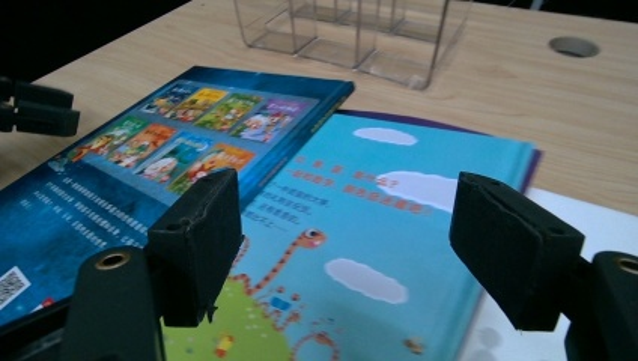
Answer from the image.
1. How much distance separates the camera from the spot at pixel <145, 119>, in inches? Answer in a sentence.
The spot at pixel <145, 119> sits 11.9in from the camera.
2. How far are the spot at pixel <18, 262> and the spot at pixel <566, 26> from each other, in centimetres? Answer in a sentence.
As the crow flies, the spot at pixel <18, 262> to the spot at pixel <566, 26> is 58.6cm.
